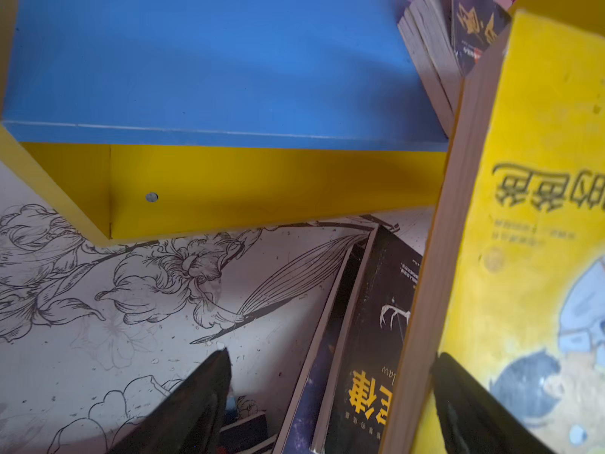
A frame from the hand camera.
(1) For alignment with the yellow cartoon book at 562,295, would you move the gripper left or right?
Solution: Pretty sure it's right.
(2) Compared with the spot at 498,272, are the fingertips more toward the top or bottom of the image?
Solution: The fingertips are nearer the bottom of the image than the spot at 498,272.
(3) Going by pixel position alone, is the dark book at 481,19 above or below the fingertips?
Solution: The dark book at 481,19 appears above the fingertips in the frame.
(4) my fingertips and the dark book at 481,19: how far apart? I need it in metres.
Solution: Looks like 0.300 metres.
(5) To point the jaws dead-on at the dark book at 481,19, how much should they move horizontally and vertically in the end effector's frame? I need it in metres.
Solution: Shift 0.144 metres to the right and 0.138 metres up.
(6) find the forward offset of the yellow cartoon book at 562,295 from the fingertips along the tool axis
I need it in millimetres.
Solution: Roughly 15 millimetres ahead of the tips.
